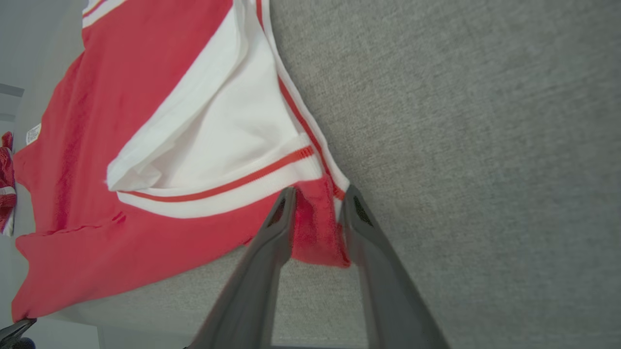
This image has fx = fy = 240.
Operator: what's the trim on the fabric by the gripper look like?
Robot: It has white bands with a thin red stripe running along them.
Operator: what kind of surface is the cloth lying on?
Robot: plain grey, fabric-like surface
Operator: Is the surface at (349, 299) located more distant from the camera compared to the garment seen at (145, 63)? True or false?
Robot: False
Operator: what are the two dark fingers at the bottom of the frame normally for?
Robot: gripping and picking things up
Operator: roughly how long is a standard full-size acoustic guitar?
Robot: A full-size acoustic guitar is about 1 metre long.
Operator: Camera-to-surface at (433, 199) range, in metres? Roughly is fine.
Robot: The camera is 0.08 meters from the surface at (433, 199).
